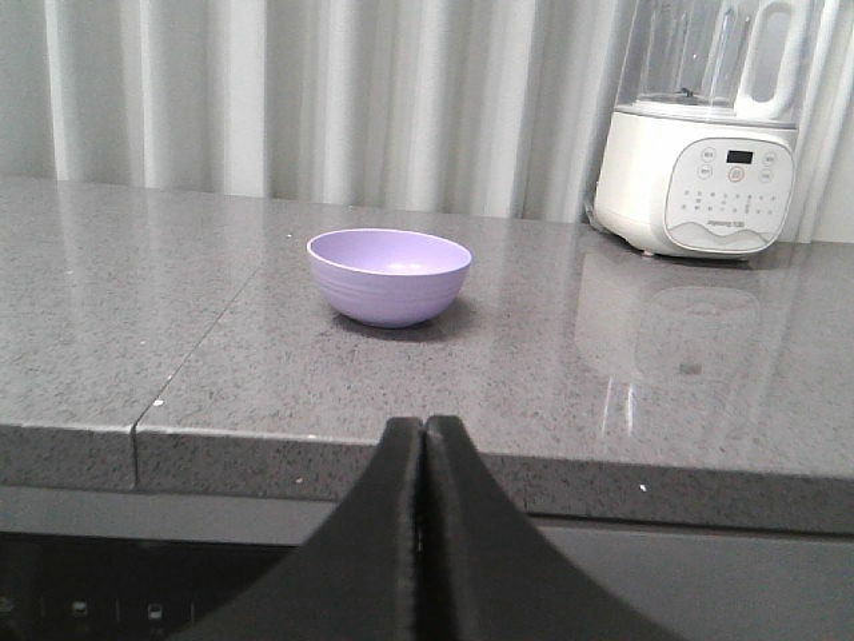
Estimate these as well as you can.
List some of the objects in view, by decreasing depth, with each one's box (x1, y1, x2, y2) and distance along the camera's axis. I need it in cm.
white blender: [592, 0, 817, 258], 75.1 cm
purple bowl: [307, 228, 472, 329], 47.6 cm

